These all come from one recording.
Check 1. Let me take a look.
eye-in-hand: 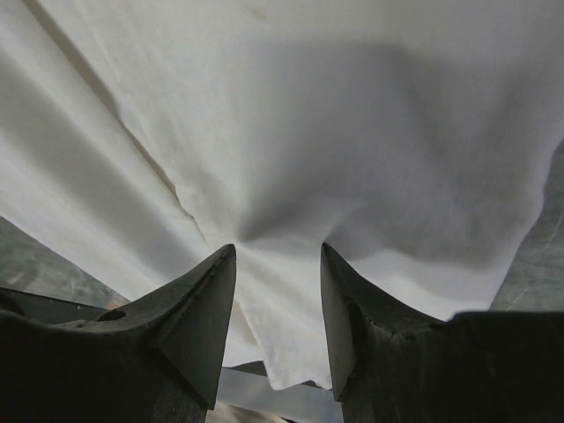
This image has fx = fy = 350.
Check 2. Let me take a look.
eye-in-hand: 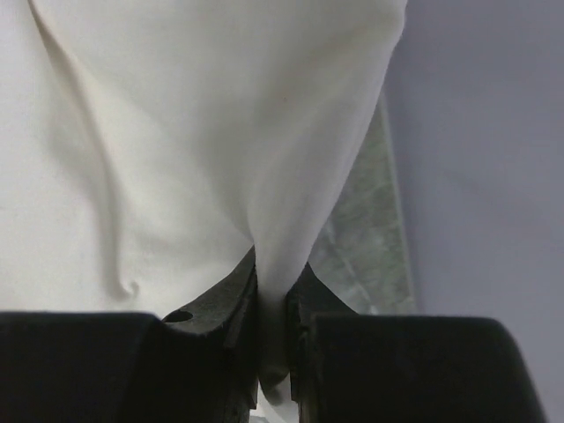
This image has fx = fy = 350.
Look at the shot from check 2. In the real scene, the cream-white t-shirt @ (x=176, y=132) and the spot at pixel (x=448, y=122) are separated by 16.0 centimetres, point to point.
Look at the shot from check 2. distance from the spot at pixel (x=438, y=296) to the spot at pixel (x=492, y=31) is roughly 21.8 centimetres
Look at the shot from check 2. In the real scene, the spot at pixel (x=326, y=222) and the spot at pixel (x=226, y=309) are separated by 16.4 centimetres, point to point.
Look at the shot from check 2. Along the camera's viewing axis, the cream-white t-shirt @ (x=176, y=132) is 17.8 centimetres out.
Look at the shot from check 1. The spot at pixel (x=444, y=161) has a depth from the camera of 10.0 centimetres.
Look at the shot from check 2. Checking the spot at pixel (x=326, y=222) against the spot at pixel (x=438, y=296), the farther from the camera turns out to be the spot at pixel (x=438, y=296).
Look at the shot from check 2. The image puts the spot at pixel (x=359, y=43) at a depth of 18.6 centimetres.
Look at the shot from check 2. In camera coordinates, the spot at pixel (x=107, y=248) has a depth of 18.5 centimetres.
